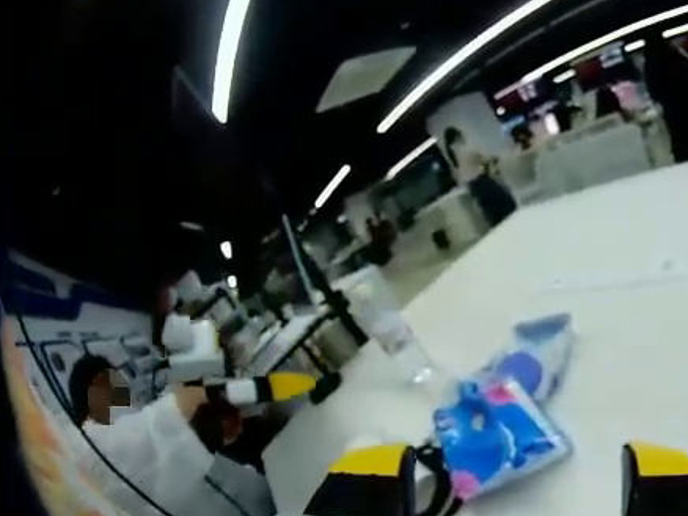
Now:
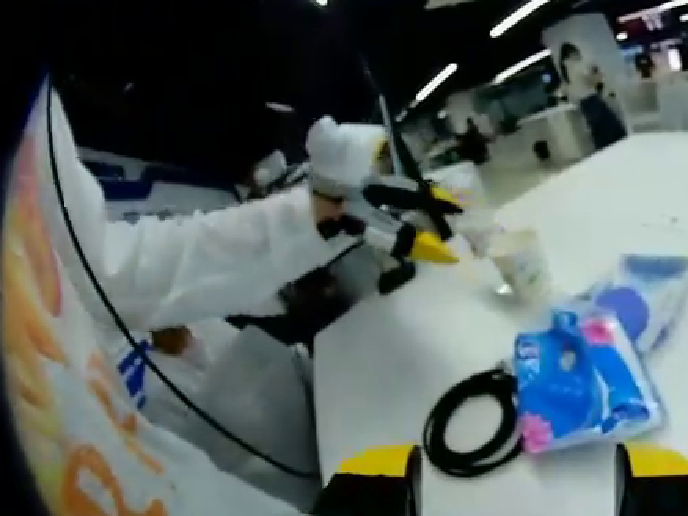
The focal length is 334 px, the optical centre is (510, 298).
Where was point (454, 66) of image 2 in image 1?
[348, 167]
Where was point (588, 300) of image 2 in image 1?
[490, 370]
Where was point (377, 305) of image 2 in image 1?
[312, 414]
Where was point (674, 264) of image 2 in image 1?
[558, 321]
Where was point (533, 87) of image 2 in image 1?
[424, 176]
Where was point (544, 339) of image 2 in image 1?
[457, 410]
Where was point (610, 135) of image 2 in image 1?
[501, 211]
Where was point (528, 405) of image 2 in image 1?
[454, 465]
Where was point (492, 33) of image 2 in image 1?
[379, 129]
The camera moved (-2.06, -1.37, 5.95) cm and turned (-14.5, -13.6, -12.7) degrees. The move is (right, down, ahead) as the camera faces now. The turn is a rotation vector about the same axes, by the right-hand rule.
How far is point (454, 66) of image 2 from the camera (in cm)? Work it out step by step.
Same point in image 1: (348, 167)
Lens distortion: too large to triangulate
Depth by eye ≈ 398.2 cm
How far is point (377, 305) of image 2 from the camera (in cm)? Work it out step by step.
Same point in image 1: (312, 414)
Lens distortion: too large to triangulate
Depth by eye ≈ 66.4 cm
